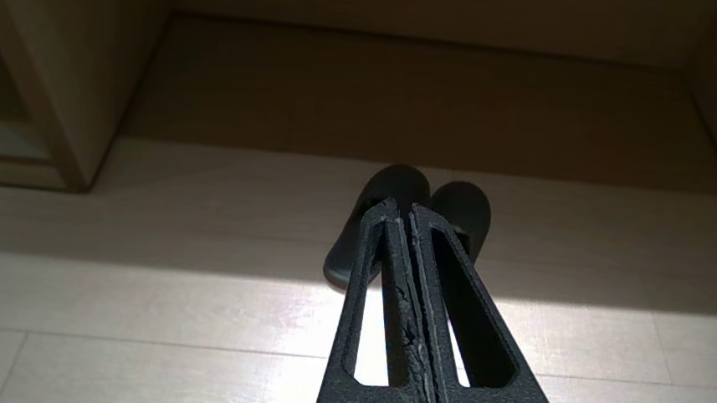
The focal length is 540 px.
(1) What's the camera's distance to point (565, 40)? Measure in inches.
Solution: Approximately 47.3 in.
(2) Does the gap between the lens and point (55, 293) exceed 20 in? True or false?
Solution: true
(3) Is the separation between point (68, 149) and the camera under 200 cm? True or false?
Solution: true
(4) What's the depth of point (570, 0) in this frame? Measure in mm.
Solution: 1132 mm.
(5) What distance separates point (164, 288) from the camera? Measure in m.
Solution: About 0.792 m from the camera.
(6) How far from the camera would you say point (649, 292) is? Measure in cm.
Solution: About 85.9 cm from the camera.
